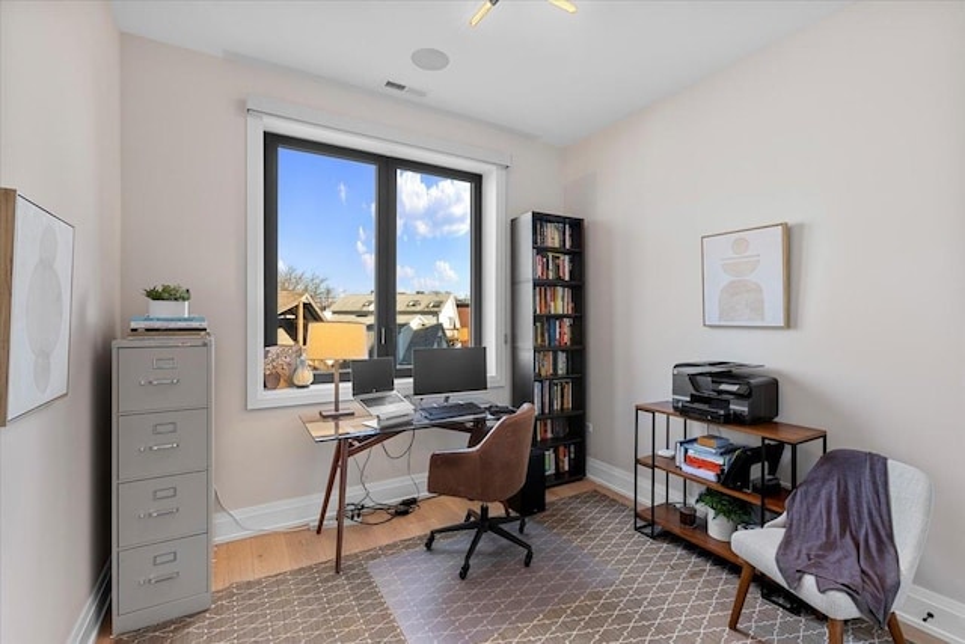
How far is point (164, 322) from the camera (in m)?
2.10
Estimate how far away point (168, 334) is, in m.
2.10
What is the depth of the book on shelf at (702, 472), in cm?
249.7
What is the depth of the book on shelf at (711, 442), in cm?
253.3
